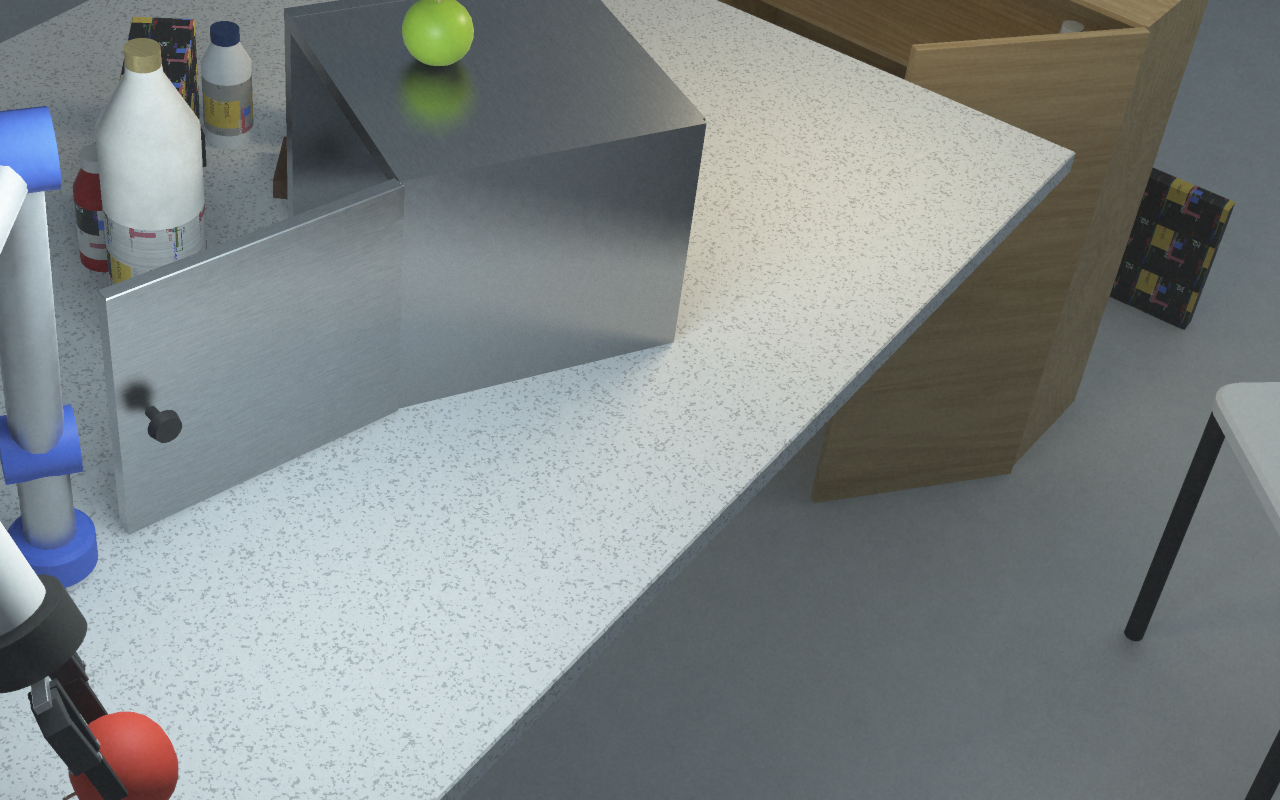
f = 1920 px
Let me know the depth of the bottle located at (x=227, y=88). Answer in m. Format: JSON
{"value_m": 1.99}
In this photo, does the surface at (x=303, y=160) lie less than 0.8m from the point the shot was taken from? Format: JSON
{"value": false}
Estimate depth: the surface at (x=325, y=79). Answer in m. Format: JSON
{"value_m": 1.72}
Tell me which of the surface at (x=338, y=2) and the surface at (x=1207, y=727) sits nearer to the lens. Format: JSON
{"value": "surface at (x=338, y=2)"}
